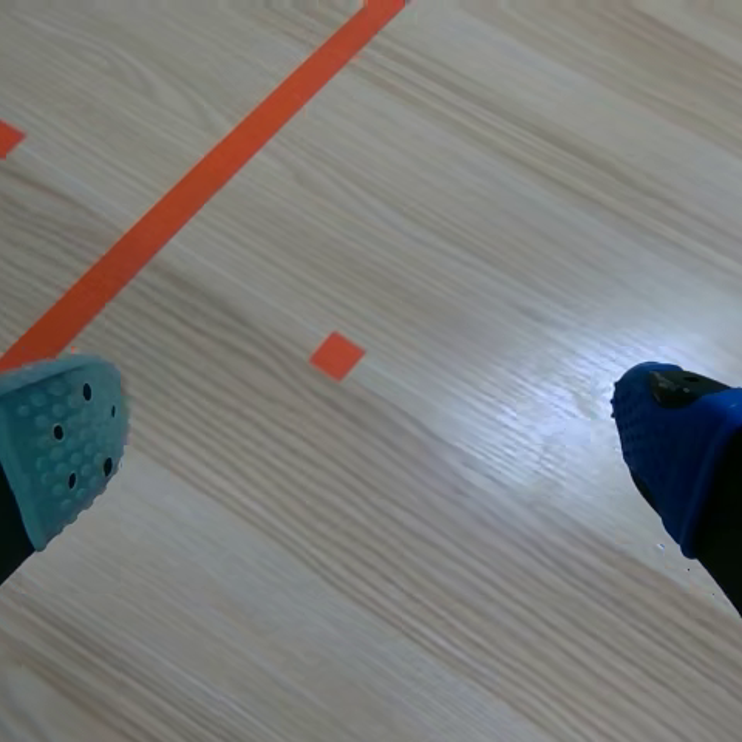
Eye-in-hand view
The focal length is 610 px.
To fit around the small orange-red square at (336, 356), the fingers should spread 2.1cm.
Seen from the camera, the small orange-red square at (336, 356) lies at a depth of 29.8cm.
